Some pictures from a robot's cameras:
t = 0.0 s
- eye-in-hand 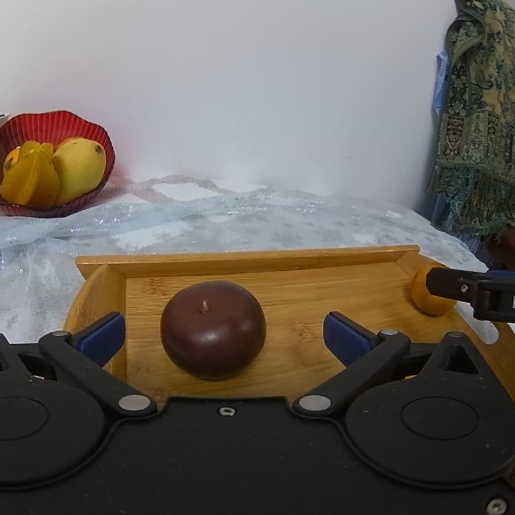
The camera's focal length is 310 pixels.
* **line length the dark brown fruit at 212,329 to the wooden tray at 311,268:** 162 millimeters
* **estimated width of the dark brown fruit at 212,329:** 64 millimeters
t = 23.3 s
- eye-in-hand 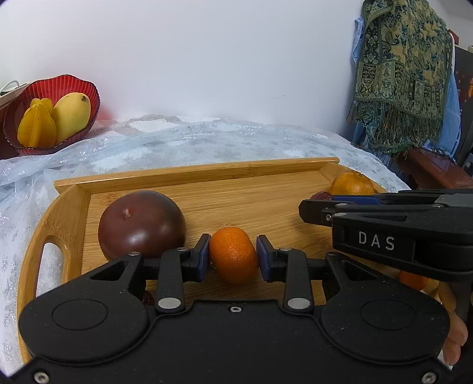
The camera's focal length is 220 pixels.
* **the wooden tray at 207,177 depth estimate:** 245 millimeters
